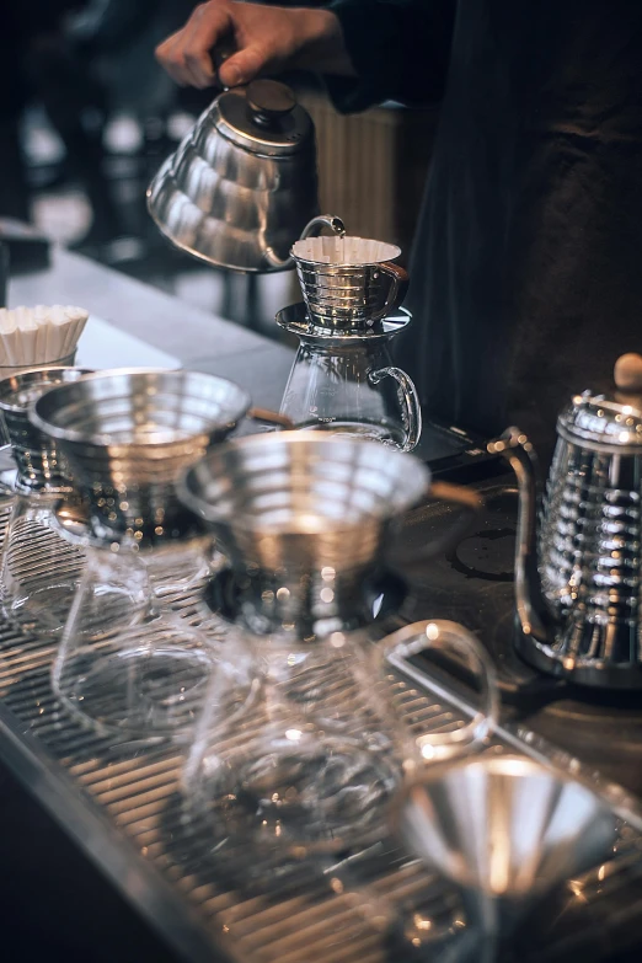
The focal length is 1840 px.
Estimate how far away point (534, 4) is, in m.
1.450
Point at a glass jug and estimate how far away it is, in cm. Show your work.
Pixel: (321, 739)
Endpoints: (196, 811), (483, 651)
Apparent size = √((483 − 196)² + (811 − 651)²) = 329 px
Actual size ≈ 17.0 cm
Depth = focal length × actual size ÷ apparent size = 1840 × 17.0 ÷ 329 = 95.1 cm
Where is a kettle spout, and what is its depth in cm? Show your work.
Pixel: (524, 531)
Endpoints: (514, 428), (536, 640)
Apparent size = √((536 − 514)² + (640 − 428)²) = 213 px
Actual size ≈ 11.6 cm
Depth = focal length × actual size ÷ apparent size = 1840 × 11.6 ÷ 213 = 100.2 cm
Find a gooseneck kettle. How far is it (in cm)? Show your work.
Pixel: (241, 181)
Endpoints: (207, 262), (285, 85)
Apparent size = √((285 − 207)² + (262 − 85)²) = 193 px
Actual size ≈ 13.8 cm
Depth = focal length × actual size ÷ apparent size = 1840 × 13.8 ÷ 193 = 131.6 cm
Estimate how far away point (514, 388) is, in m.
1.529
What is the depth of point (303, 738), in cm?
97.2
